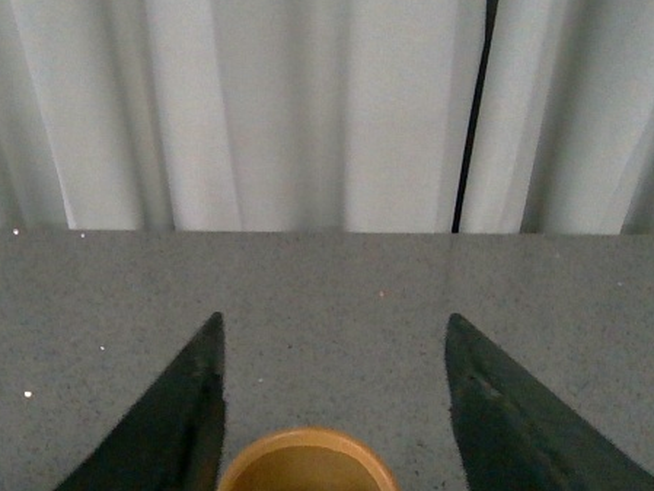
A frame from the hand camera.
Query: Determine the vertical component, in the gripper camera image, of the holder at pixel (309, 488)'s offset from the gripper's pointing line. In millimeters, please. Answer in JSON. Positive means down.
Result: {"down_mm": 204}
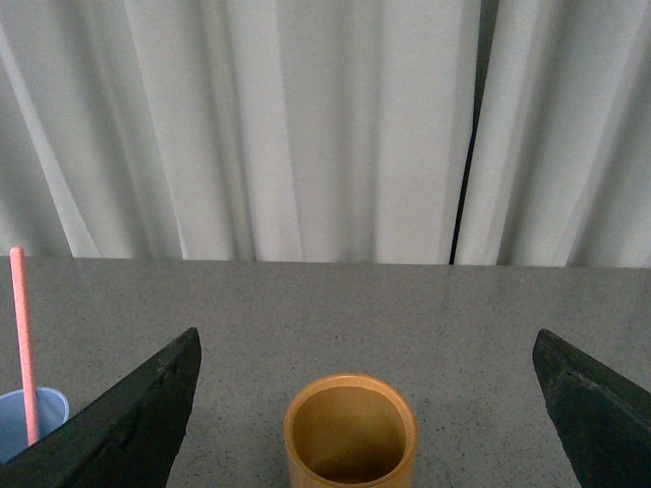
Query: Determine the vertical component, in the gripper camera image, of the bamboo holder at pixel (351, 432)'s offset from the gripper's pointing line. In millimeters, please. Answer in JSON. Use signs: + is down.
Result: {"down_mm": 200}
